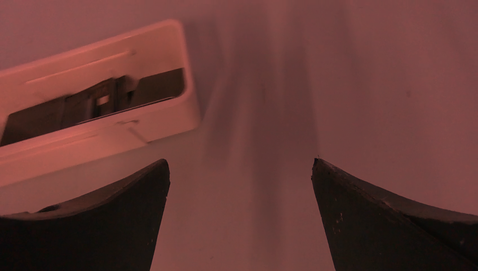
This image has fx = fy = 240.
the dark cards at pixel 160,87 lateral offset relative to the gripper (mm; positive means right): -86
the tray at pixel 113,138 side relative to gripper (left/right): left
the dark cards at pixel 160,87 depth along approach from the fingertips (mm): 125
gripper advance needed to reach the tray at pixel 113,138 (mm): 57
